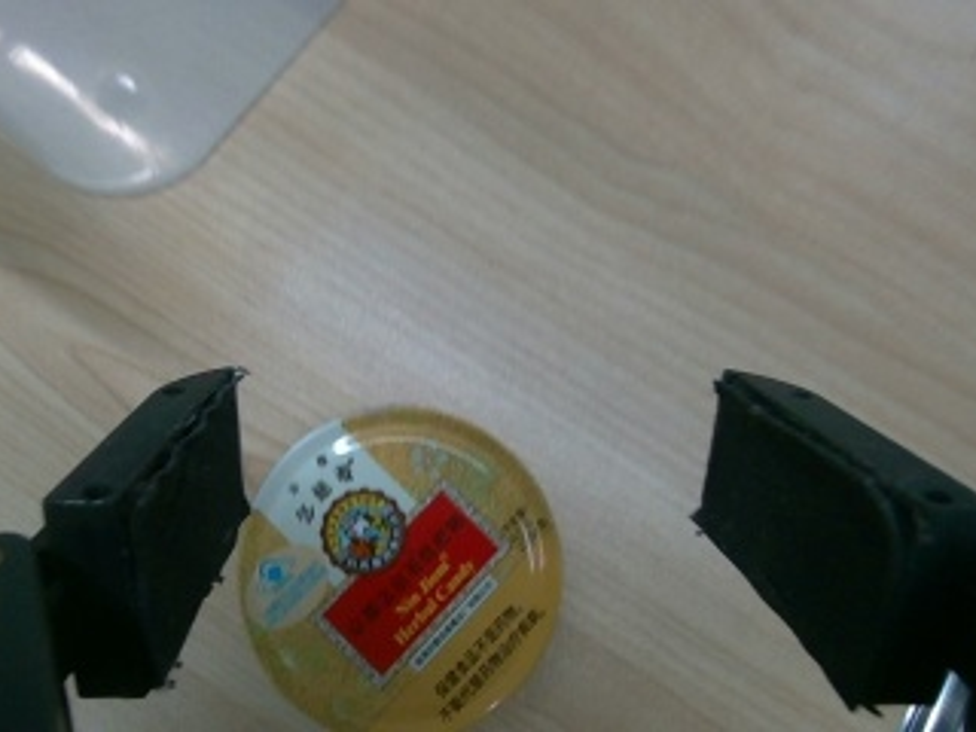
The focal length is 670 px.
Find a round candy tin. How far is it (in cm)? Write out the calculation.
Pixel: (401, 556)
Opposite edges: (242, 568), (559, 568)
Size in pixels = 559 - 242 = 317 px
True size ≈ 6.7 cm
Distance = focal length · true size / size in pixels = 670 · 6.7 / 317 = 14.2 cm
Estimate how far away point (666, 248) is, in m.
0.182
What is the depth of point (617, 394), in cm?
17.4
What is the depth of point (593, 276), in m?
0.179
